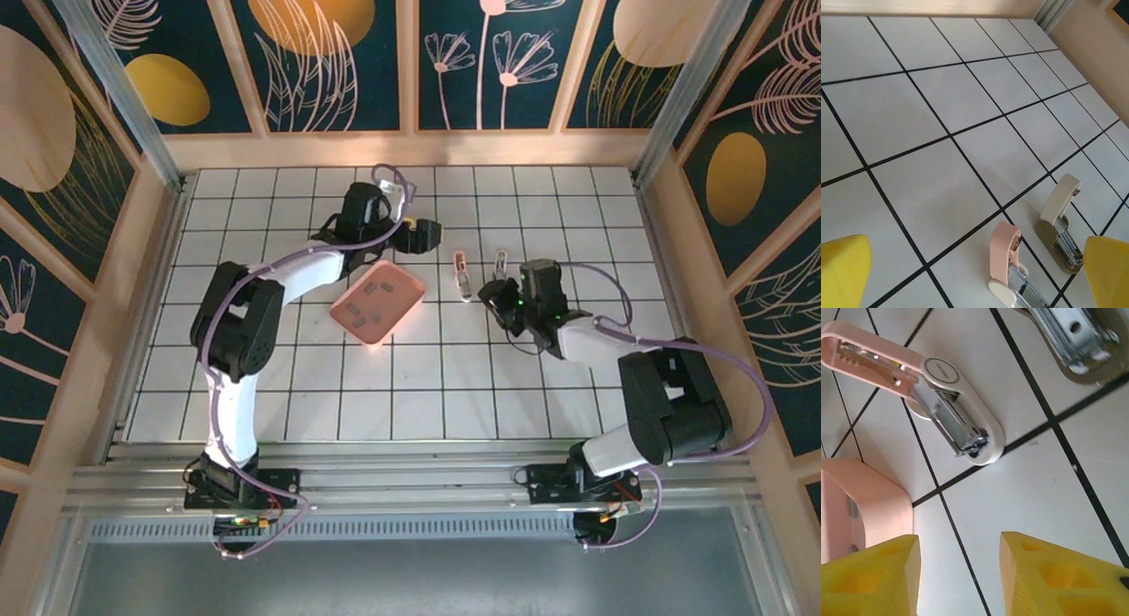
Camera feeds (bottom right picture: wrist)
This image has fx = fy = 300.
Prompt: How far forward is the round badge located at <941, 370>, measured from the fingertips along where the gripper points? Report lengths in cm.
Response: 9.6 cm from the fingertips.

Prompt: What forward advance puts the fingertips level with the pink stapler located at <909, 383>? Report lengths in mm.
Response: Looks like 100 mm.

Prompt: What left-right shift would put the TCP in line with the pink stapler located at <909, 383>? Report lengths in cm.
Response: Estimate: 2.7 cm to the left.

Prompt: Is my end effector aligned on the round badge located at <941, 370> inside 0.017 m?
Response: no

